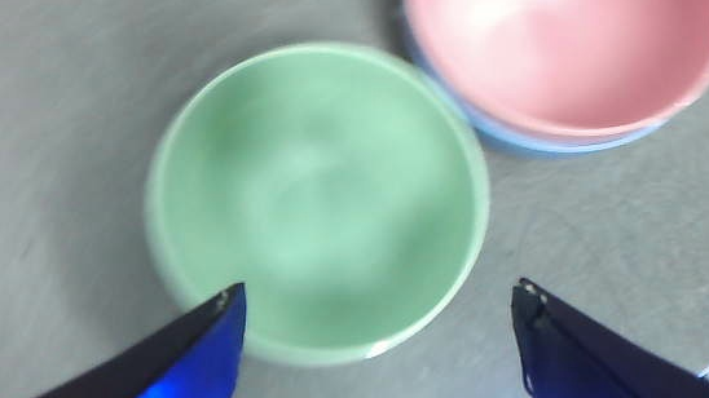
[INFO] the green bowl at pixel [315, 180] ahead of fingertips along the gripper's pointing direction: 21.3 centimetres.
[INFO] the green bowl at pixel [315, 180] left-right offset from the jaws: Left: 3.9 centimetres.
